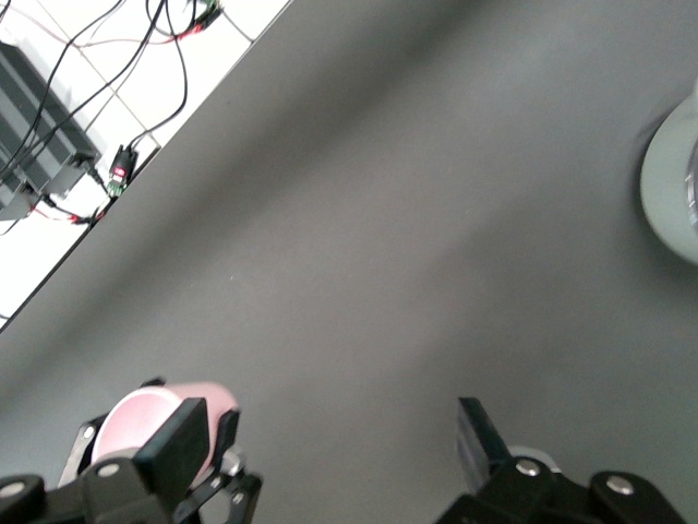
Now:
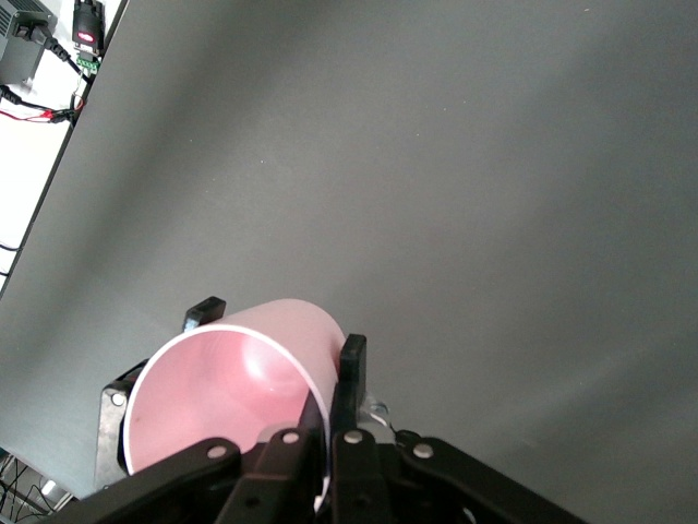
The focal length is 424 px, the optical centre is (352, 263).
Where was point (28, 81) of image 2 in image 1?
[66, 192]
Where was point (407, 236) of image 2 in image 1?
[336, 351]
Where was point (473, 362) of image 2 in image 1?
[384, 469]
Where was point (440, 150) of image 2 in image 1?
[366, 288]
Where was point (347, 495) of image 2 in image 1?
on the gripper
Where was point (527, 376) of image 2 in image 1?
[429, 487]
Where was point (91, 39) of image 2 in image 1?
[122, 173]
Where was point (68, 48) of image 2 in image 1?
[103, 176]
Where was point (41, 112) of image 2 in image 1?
[69, 216]
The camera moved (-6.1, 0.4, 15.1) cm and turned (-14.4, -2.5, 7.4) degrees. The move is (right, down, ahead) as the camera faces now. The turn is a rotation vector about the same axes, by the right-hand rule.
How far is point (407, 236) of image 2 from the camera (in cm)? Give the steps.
Match in image 1: (336, 351)
Lens distortion: small
Without the rotation = (336, 351) rotated by (14.4, 2.5, -7.4) degrees = (359, 244)
Shift in x = 359 - 407 = -48 px
Pixels from centre = 359 - 352 = 7 px
Depth = (focal length × move right - pixels from centre × move ahead) / shift = (424 × (-6.1) - 7 × 15.1) / (-48) = (-2586.4 - 105.7) / (-48) = -2692.1 / (-48) = 56.1 cm
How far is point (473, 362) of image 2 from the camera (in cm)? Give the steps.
Match in image 1: (384, 469)
Lens distortion: small
Without the rotation = (384, 469) rotated by (14.4, 2.5, -7.4) degrees = (417, 344)
Shift in x = 417 - 473 = -56 px
Pixels from centre = 417 - 352 = 65 px
Depth = (focal length × move right - pixels from centre × move ahead) / shift = (424 × (-6.1) - 65 × 15.1) / (-56) = (-2586.4 - 981.5) / (-56) = -3567.9 / (-56) = 63.7 cm
